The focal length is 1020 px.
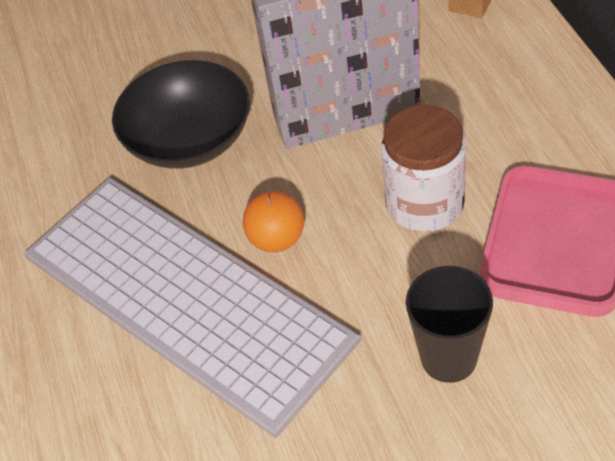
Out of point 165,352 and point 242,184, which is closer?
point 165,352

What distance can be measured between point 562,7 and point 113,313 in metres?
1.814

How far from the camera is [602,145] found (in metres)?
1.123

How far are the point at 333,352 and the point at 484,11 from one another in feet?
1.708

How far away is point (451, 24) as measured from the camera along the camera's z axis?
126.7 centimetres

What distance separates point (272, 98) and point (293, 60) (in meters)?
0.088

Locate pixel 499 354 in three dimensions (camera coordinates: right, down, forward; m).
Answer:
(0.185, 0.120, 0.980)

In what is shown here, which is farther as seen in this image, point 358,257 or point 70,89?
point 70,89

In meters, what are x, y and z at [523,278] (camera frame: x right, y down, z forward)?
(0.218, 0.048, 1.026)

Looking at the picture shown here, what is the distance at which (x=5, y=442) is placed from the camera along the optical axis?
982 millimetres

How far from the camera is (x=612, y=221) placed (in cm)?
105.6

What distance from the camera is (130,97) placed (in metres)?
1.193

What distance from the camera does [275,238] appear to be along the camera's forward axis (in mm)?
1043

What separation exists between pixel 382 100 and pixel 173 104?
9.97 inches

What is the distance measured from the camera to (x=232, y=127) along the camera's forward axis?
1.182 metres

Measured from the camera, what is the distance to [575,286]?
1013 mm
